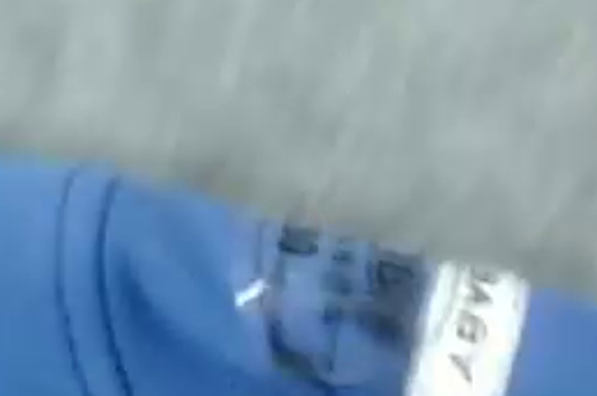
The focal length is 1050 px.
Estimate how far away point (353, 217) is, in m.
0.120
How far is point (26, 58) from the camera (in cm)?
11.6
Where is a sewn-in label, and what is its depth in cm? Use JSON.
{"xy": [457, 355], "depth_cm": 11.9}
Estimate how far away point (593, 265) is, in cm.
12.3
